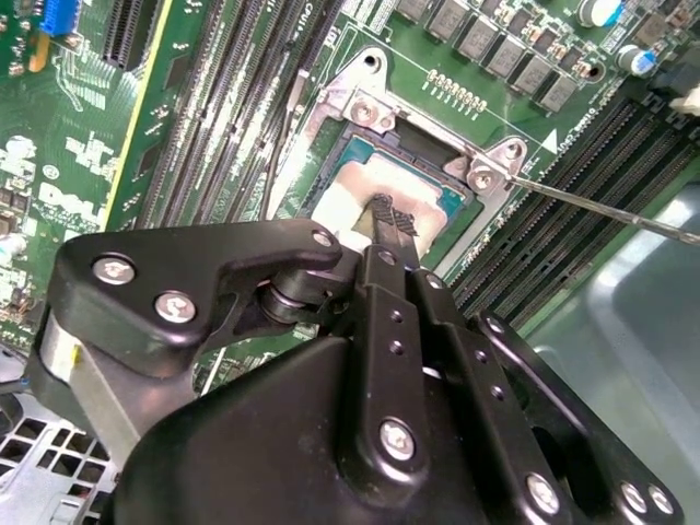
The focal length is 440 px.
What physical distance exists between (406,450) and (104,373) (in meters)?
0.046

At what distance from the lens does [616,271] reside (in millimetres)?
169

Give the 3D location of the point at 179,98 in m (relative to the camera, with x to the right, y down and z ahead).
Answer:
(-0.053, -0.051, 0.135)

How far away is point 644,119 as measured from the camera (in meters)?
0.136

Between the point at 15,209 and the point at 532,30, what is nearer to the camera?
the point at 532,30

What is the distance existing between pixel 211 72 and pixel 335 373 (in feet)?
0.341

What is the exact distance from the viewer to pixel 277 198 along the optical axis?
0.157m

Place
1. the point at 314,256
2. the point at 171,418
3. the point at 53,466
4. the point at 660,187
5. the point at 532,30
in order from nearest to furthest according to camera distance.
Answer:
the point at 171,418, the point at 314,256, the point at 532,30, the point at 660,187, the point at 53,466

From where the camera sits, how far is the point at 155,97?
0.117 m

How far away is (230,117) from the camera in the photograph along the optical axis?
0.463ft

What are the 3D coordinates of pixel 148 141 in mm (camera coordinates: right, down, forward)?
(-59, -35, 127)

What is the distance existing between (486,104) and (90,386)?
13.2 cm

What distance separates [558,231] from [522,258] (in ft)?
0.054

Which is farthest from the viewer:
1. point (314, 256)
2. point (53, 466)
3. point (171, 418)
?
point (53, 466)

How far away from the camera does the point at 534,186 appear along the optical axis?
5.61 inches

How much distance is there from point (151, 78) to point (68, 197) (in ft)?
0.262

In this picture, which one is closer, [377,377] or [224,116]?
[377,377]

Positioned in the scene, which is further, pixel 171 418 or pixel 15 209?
pixel 15 209

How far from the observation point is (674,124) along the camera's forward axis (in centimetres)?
12.8

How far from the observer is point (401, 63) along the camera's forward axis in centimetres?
13.3

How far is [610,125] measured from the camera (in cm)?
14.1

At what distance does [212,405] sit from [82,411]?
3.2 centimetres

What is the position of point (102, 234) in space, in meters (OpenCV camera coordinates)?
(-0.042, -0.004, 0.074)
